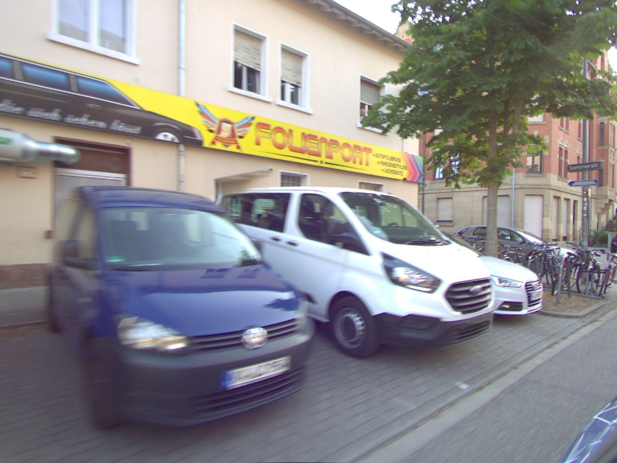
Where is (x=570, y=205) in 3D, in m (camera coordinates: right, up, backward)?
(20.96, 2.01, -31.23)

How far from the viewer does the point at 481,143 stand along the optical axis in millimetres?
9869

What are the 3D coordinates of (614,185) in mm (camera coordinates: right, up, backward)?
(27749, 3986, -35407)

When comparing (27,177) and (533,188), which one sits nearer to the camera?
(27,177)

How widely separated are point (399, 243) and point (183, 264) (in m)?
2.32

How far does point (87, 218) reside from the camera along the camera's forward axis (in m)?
4.58

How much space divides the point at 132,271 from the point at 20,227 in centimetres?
544

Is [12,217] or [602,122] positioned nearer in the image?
[12,217]

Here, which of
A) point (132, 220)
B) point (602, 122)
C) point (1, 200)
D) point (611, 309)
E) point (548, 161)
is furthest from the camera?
point (602, 122)

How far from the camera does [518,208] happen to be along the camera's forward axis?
28071 millimetres

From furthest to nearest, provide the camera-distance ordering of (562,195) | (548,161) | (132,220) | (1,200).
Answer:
(562,195) → (548,161) → (1,200) → (132,220)

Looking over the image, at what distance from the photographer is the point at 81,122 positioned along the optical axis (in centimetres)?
725

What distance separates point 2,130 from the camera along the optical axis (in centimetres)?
624

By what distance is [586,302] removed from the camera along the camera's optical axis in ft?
25.4

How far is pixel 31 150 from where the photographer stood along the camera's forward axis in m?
6.47

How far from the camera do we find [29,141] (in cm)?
643

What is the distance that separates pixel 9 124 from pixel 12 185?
3.40 feet

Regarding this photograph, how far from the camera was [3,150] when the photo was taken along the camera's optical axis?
20.3 feet

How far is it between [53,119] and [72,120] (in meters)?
0.31

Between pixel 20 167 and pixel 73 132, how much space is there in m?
1.12

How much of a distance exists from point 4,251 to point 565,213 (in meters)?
34.1

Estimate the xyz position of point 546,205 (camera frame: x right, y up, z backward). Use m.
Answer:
(17.11, 1.82, -27.99)
